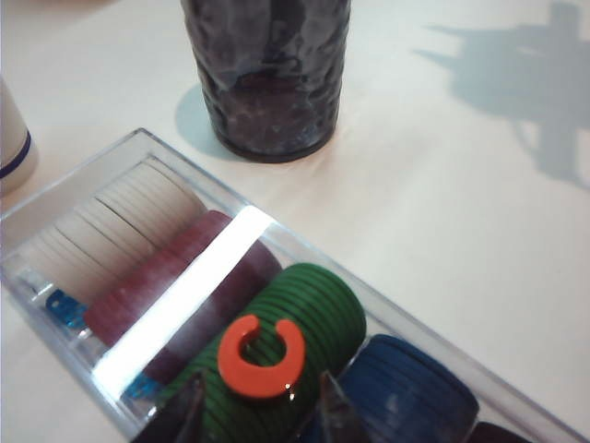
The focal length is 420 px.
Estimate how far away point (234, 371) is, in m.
0.11
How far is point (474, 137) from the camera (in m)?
0.23
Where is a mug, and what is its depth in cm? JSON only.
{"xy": [266, 74], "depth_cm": 17.9}
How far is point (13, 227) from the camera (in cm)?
19.4
